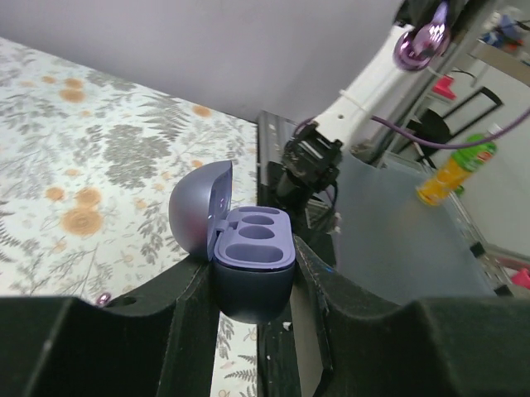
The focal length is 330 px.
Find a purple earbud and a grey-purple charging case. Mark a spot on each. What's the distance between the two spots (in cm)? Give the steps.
Purple earbud: at (416, 47), depth ≈ 13.2 cm
Grey-purple charging case: at (247, 244), depth ≈ 10.6 cm
Gap across the image ≈ 10.3 cm
Depth gap = 13.2 − 10.6 = 2.6 cm
Straight-line distance = √(gap across the image² + depth gap²) = √(10.3² + 2.6²) = 10.6 cm
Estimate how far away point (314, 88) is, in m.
0.734
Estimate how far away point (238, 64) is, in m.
0.688
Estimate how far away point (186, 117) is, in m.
0.650
